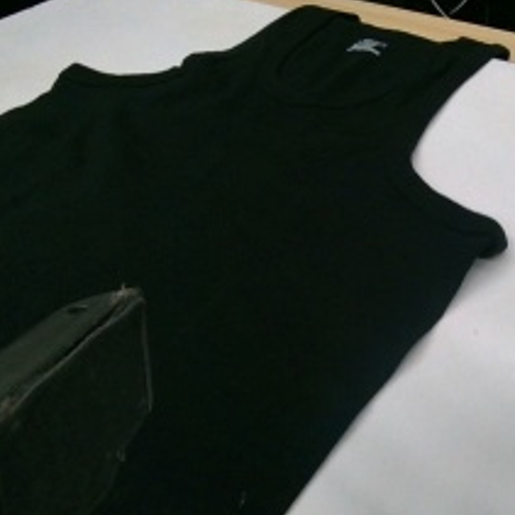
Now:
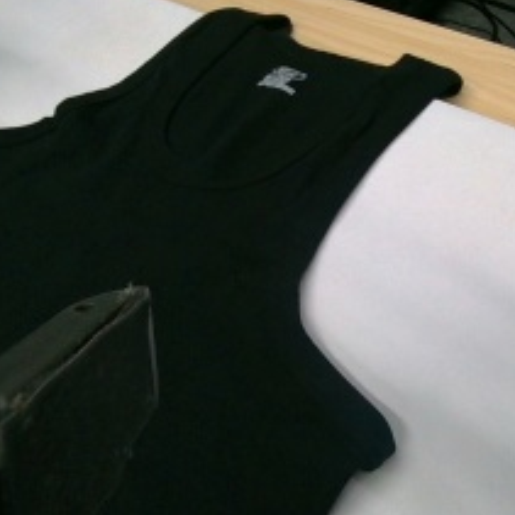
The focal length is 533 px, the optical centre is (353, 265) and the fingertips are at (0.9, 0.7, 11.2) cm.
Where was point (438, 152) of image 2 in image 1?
[502, 87]
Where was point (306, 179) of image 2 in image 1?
[400, 101]
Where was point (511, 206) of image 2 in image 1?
out of view
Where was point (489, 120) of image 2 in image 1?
out of view
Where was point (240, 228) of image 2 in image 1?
[353, 128]
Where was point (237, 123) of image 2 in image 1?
[337, 70]
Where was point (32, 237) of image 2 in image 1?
[178, 138]
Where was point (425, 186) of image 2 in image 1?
[496, 106]
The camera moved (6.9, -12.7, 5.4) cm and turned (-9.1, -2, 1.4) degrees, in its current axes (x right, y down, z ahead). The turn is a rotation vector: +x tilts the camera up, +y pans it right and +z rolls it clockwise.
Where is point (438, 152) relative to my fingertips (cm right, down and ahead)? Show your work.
Match in image 1: (502, 87)
Lens distortion: small
With the camera's turn undone = (502, 87) rotated by (9.1, 2, -1.4) degrees = (528, -20)
Parallax in y = -20 - 152 = -172 px
Pixels from centre = -20 - 265 = -285 px
Depth = (focal length * move down - pixels from centre * move ahead) / parallax = (533 * (-12.7) - (-285) * 5.4) / (-172) = (-6769.1 - (-1539)) / (-172) = -5230.1 / (-172) = 30.4 cm
Right of the camera = (x - centre x) * depth / focal length = (438 - 353) * 30.4 / 533 = 4.8 cm
Down from the camera = (y - centre y) * depth / focal length = (152 - 265) * 30.4 / 533 = -6.4 cm
From the fingertips = (right, down, depth) - fingertips = (4.8, -6.4, 30.4) - (0.9, 0.7, 11.2) = (3.9, -7.1, 19.2) cm
Is that point where the fingertips would close? no
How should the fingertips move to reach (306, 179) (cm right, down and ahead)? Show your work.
Match in image 1: (400, 101)
Lens distortion: small
With the camera's turn undone = (400, 101) rotated by (9.1, 2, -1.4) degrees = (417, 0)
Parallax in y = 0 - 179 = -179 px
Pixels from centre = 0 - 265 = -265 px
Depth = (focal length * move down - pixels from centre * move ahead) / parallax = (533 * (-12.7) - (-265) * 5.4) / (-179) = (-6769.1 - (-1431)) / (-179) = -5338.1 / (-179) = 29.8 cm
Right of the camera = (x - centre x) * depth / focal length = (306 - 353) * 29.8 / 533 = -2.6 cm
Down from the camera = (y - centre y) * depth / focal length = (179 - 265) * 29.8 / 533 = -4.8 cm
From the fingertips = (right, down, depth) - fingertips = (-2.6, -4.8, 29.8) - (0.9, 0.7, 11.2) = (-3.5, -5.5, 18.6) cm
Is that point where the fingertips would close? no
